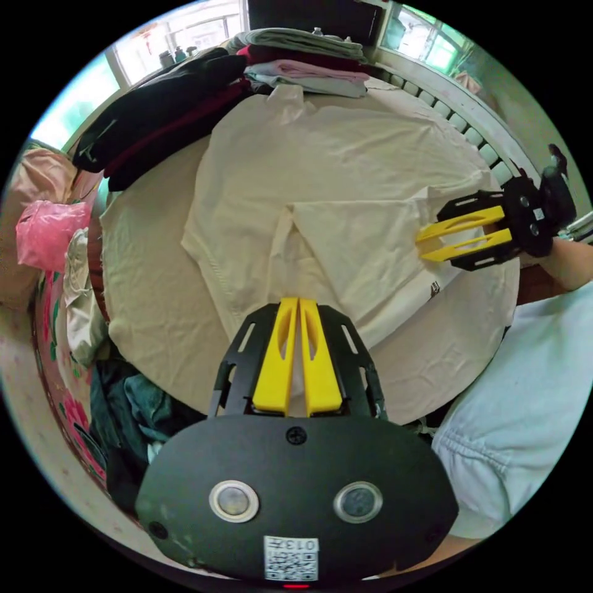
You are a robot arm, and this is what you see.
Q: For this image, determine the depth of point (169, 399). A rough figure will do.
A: Its depth is about 8in.
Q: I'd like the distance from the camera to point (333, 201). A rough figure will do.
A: I'd estimate 9in.
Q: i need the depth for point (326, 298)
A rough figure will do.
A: Point (326, 298) sits about 8in away.
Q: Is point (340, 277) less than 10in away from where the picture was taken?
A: yes
